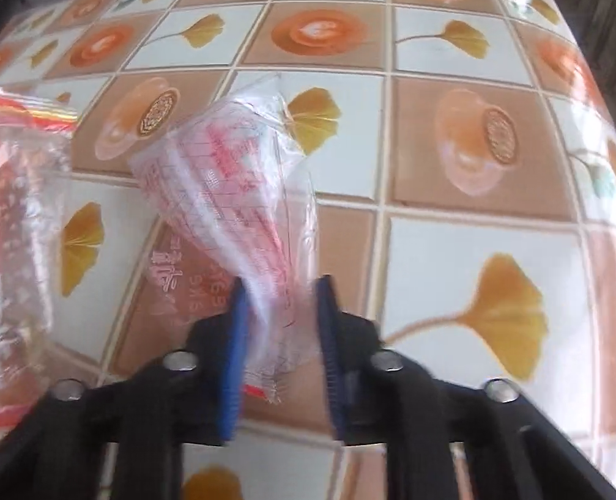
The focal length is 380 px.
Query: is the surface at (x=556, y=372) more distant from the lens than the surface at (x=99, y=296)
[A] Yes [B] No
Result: B
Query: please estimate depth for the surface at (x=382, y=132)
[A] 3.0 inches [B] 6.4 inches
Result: B
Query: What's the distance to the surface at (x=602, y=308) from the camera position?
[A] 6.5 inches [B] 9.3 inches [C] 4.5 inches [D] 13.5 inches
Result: C
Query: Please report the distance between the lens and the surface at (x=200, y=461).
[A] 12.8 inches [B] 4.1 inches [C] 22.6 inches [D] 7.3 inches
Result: B
